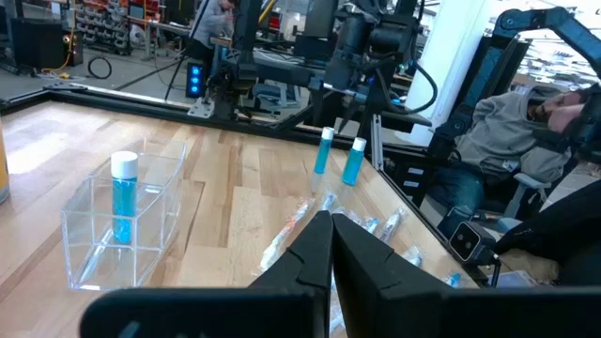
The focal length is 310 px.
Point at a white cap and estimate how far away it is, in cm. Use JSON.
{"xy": [124, 159], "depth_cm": 29.2}
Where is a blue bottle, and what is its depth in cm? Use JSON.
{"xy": [329, 130], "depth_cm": 59.1}
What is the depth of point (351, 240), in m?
0.082
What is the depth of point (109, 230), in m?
0.329
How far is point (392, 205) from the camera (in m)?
0.549
